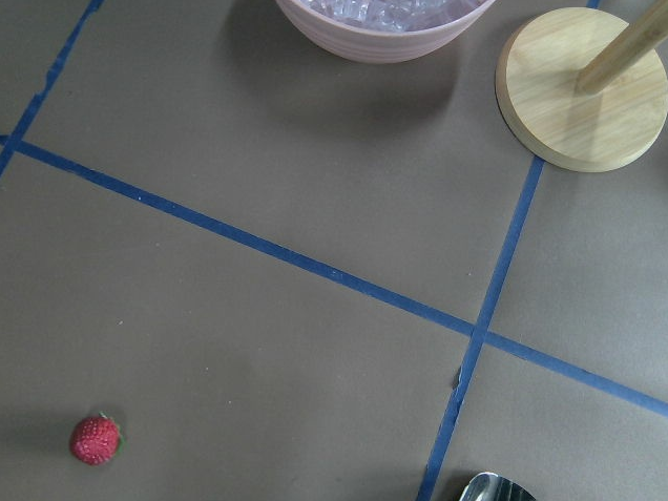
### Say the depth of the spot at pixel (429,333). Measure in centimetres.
37.6 centimetres or so.

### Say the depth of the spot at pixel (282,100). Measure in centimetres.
About 40.4 centimetres from the camera.

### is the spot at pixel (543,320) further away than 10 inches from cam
yes

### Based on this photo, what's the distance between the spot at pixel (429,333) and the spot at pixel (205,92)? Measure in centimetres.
26.6 centimetres

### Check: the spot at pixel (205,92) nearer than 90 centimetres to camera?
yes

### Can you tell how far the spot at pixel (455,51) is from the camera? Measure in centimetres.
It's roughly 42.1 centimetres from the lens.

